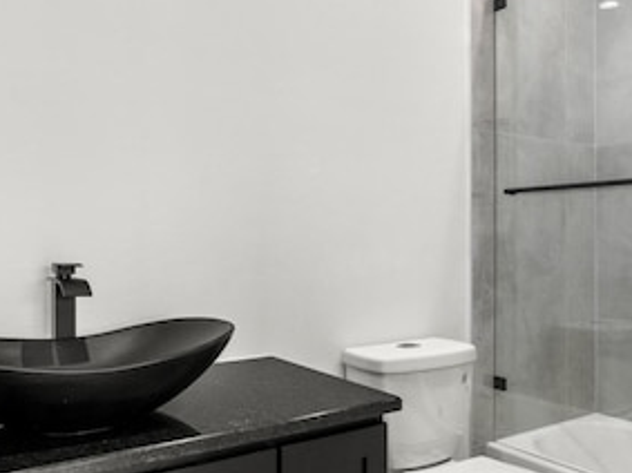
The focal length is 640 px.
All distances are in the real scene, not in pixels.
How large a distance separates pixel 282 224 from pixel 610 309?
4.41 feet

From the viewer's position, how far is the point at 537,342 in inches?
98.3

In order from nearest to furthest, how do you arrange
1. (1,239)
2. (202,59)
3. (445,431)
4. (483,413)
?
(1,239)
(202,59)
(445,431)
(483,413)

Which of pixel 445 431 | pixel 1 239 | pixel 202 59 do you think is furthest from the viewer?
pixel 445 431

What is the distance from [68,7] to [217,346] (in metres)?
0.92

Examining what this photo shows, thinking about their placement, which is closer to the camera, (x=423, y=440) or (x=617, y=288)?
(x=423, y=440)

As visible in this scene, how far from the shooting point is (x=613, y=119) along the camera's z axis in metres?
2.47

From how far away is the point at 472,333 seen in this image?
242cm

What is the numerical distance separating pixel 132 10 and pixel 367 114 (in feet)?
2.68

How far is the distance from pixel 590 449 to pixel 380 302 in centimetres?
98

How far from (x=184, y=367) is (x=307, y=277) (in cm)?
80

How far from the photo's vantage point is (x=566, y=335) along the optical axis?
2504 mm

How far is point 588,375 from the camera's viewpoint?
2481 mm

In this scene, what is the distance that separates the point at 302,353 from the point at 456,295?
27.5 inches

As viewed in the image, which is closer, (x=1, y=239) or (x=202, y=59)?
(x=1, y=239)

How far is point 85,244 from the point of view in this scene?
1.58 meters

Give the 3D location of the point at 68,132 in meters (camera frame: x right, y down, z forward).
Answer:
(-0.61, -0.25, 1.55)

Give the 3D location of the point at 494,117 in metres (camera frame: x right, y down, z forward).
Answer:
(0.68, -0.45, 2.47)

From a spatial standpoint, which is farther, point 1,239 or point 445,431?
point 445,431

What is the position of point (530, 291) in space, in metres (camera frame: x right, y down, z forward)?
(0.82, 0.21, 2.50)

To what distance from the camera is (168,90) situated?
5.61ft

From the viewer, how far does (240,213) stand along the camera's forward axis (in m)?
1.84

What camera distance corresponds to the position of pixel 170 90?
5.62 feet
